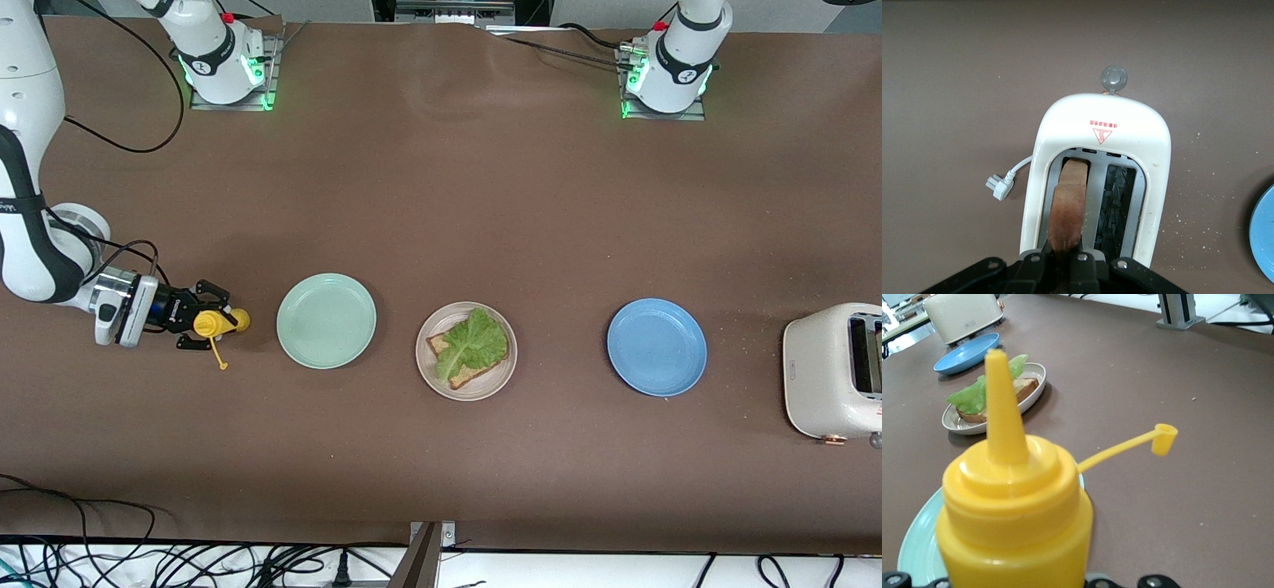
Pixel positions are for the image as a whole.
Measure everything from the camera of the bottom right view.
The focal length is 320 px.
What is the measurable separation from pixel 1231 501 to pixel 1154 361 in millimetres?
280

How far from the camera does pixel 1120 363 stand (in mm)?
513

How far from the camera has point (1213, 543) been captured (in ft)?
0.766

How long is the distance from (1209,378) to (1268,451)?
141 mm

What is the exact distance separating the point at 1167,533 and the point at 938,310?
110.8 cm

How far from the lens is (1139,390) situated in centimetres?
43.1

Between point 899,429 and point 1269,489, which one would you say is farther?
point 899,429

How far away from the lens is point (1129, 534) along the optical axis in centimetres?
26.3

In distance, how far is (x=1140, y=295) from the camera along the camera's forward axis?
30.42 inches

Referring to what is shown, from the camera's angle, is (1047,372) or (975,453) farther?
(1047,372)

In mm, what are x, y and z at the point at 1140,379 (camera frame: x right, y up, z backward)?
(87, 86, -452)

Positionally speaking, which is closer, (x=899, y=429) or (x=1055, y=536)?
(x=1055, y=536)

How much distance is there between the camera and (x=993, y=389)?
82mm

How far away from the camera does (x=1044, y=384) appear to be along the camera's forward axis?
507 millimetres

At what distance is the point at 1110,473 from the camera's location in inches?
12.85

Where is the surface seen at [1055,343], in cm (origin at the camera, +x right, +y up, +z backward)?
(-5.0, 21.6, -70.5)

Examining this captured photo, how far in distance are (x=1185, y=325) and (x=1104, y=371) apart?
152 mm
